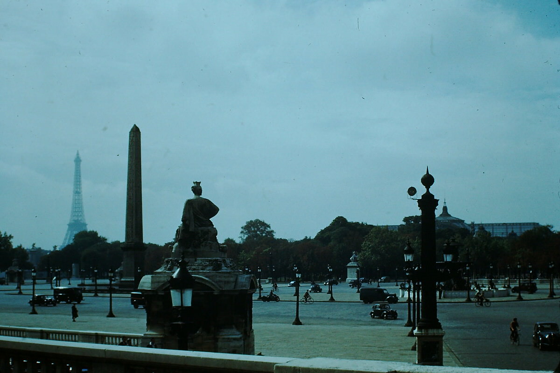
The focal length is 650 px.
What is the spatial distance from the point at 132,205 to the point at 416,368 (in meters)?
73.4

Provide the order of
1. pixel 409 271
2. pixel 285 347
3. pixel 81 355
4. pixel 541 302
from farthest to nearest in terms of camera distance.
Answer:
pixel 541 302
pixel 285 347
pixel 409 271
pixel 81 355

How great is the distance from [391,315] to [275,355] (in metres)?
23.4

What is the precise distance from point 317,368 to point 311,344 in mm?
24347

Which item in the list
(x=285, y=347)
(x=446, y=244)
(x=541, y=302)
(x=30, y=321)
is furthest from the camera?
(x=541, y=302)

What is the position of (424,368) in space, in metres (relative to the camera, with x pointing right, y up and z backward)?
(1.18, -1.48, -5.27)

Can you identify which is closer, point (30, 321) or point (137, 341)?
point (137, 341)

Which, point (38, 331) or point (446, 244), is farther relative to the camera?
point (38, 331)

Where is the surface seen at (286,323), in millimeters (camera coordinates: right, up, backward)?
(445, -9033, -42406)

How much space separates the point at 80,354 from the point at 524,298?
222 ft

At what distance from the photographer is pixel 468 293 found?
66812mm

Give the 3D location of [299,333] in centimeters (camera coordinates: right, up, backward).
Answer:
(108, -800, -3519)

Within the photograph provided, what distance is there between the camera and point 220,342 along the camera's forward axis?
2064 centimetres

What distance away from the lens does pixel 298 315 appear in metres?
47.5

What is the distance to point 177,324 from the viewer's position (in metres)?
11.0

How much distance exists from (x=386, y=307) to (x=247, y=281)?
2833cm

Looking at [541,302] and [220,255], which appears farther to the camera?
[541,302]

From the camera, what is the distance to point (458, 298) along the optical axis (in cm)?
7025

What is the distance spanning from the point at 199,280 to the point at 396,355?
29.5 feet

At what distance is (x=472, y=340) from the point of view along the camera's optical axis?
102ft

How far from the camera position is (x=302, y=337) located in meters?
32.7

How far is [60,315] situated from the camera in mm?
50344

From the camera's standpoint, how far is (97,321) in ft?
141
